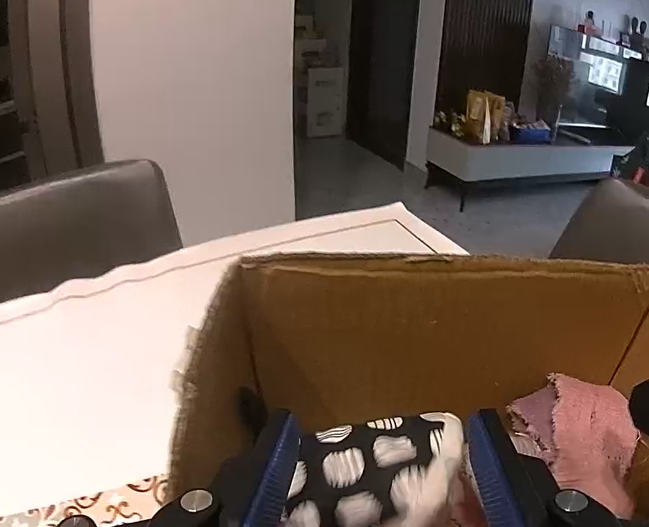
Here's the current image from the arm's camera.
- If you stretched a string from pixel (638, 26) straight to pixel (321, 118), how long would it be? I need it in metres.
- 2.79 metres
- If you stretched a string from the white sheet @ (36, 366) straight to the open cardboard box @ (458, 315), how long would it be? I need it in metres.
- 0.38 metres
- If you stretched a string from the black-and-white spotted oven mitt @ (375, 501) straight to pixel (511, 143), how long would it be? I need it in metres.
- 2.40 metres
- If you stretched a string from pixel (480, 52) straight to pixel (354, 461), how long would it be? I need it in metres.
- 2.62 metres
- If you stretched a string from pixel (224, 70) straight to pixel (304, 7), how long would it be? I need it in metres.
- 2.90 metres
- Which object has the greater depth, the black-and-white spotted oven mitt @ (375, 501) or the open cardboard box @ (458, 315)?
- the open cardboard box
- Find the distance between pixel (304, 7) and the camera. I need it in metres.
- 3.44 metres
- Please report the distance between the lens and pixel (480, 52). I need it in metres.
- 2.23 metres
